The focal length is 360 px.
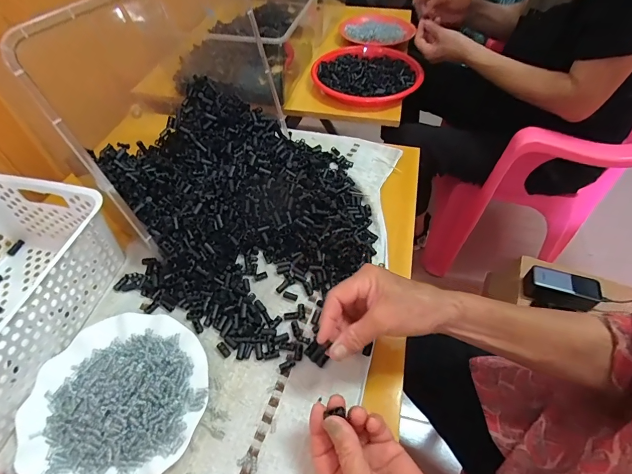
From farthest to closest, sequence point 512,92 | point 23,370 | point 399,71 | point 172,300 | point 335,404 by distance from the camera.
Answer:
1. point 399,71
2. point 512,92
3. point 172,300
4. point 23,370
5. point 335,404

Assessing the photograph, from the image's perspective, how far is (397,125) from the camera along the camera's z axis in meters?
0.706

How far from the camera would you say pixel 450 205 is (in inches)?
35.97

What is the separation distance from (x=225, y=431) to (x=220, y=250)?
217 mm

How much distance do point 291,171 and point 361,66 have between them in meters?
0.405

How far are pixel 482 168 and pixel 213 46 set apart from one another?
66.1 centimetres

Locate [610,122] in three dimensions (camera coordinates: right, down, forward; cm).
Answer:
(58.3, -22.6, 70.4)

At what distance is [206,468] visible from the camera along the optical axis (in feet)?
1.153

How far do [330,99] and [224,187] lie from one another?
369mm

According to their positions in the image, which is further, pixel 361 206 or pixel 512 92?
pixel 512 92

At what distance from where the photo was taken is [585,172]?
0.764 meters

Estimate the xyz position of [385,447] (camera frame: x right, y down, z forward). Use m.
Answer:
(0.064, 0.194, 0.328)

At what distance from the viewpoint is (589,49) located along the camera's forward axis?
2.431ft

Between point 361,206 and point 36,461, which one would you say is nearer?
point 36,461

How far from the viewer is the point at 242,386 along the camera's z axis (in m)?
0.395

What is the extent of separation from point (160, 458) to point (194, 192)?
32.2 centimetres

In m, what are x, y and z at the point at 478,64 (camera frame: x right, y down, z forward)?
(0.314, -0.335, 0.687)

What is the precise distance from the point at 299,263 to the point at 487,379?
286mm

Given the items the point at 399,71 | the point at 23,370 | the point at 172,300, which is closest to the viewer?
the point at 23,370

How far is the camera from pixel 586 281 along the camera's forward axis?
0.729 m

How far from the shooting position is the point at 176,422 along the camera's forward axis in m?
0.355

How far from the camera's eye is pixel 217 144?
1.887 ft

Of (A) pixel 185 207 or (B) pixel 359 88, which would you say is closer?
(A) pixel 185 207
